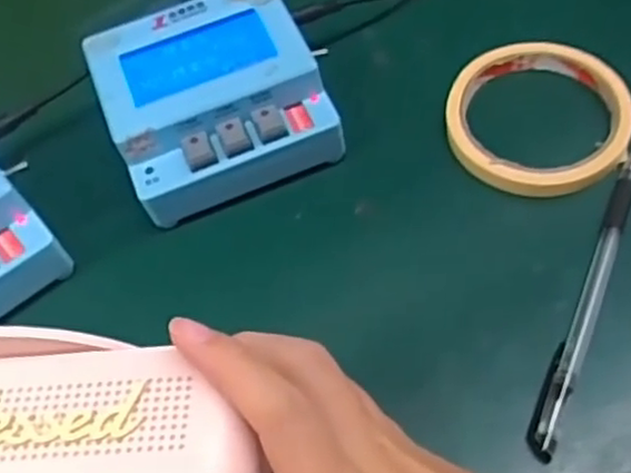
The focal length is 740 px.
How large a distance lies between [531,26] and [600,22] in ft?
0.126

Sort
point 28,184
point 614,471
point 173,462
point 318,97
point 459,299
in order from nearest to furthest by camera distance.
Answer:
point 173,462, point 614,471, point 459,299, point 318,97, point 28,184

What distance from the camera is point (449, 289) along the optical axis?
1.107ft

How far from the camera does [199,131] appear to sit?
1.181 ft

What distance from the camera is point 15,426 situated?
0.730 ft

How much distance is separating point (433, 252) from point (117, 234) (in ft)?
0.523

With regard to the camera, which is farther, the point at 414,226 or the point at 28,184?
the point at 28,184

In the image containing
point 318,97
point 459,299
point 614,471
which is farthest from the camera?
point 318,97

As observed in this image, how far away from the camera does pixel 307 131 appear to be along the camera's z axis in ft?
1.180

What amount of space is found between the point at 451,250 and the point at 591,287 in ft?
0.219

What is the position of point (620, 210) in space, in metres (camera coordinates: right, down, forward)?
(0.142, -0.012, 0.334)

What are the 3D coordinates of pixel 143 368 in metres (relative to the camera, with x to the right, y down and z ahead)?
(-0.051, 0.040, 0.228)

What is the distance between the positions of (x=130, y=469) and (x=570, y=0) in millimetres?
349

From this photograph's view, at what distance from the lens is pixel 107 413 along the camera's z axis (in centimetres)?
22.0

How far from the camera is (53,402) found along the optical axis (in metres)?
0.226

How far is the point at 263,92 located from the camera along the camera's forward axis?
359 mm

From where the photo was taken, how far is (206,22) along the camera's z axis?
386mm

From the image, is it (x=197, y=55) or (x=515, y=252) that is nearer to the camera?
(x=515, y=252)

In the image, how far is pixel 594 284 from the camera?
0.316 meters

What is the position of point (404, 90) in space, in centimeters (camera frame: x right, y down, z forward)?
(4.9, -7.9, 40.1)

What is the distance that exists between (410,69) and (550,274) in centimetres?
14.7

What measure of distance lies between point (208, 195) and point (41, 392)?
156 millimetres
